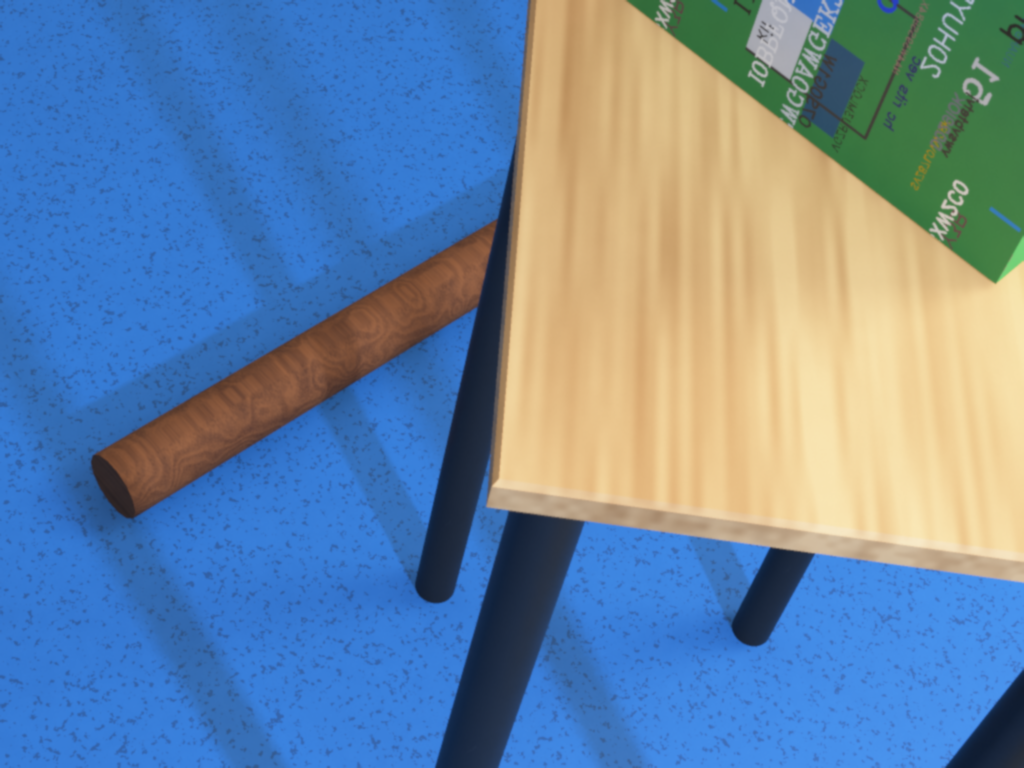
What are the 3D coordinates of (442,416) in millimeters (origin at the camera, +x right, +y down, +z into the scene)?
(-25, 12, 656)

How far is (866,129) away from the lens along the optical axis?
335 millimetres

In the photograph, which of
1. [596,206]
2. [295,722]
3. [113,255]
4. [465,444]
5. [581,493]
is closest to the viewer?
[581,493]

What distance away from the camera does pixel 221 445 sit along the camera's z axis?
61.0cm

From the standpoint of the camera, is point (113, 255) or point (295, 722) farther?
point (113, 255)

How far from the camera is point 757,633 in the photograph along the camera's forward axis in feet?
2.003

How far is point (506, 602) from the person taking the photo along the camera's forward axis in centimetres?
33.9

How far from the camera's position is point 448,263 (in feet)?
2.188

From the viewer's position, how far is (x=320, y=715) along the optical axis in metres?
0.576

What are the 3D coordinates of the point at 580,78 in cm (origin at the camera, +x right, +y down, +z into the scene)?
(1.3, -5.9, 34.9)

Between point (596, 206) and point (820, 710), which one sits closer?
point (596, 206)

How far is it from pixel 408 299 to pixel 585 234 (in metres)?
0.333

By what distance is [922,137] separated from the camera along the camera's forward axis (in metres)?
0.327

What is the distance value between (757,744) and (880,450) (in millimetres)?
310

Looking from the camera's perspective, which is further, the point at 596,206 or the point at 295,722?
the point at 295,722

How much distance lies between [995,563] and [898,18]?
9.7 cm

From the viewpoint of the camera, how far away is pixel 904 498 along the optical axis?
0.983 ft

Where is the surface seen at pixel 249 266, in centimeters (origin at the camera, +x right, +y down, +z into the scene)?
(-10.0, -4.5, 68.4)

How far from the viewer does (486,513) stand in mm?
633

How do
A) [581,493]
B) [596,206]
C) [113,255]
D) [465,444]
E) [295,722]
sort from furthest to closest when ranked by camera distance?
1. [113,255]
2. [295,722]
3. [465,444]
4. [596,206]
5. [581,493]

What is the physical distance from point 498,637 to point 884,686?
0.302 metres

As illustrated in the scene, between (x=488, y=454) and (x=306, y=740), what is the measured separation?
0.111m

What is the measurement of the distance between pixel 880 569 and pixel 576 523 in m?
0.352
